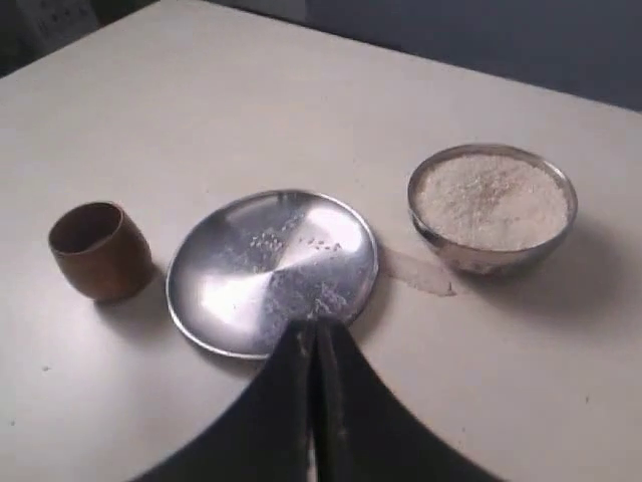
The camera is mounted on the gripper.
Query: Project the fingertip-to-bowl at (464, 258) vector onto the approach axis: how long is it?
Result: It's 257 mm.
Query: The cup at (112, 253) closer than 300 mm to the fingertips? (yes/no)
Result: No.
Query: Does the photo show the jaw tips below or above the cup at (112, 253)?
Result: The jaw tips appear below the cup at (112, 253) in the photo.
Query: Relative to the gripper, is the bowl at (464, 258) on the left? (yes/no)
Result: No.
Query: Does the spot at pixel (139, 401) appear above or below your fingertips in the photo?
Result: In the photo, the spot at pixel (139, 401) is below the fingertips.
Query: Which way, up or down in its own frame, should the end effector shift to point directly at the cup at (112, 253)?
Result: Go down.
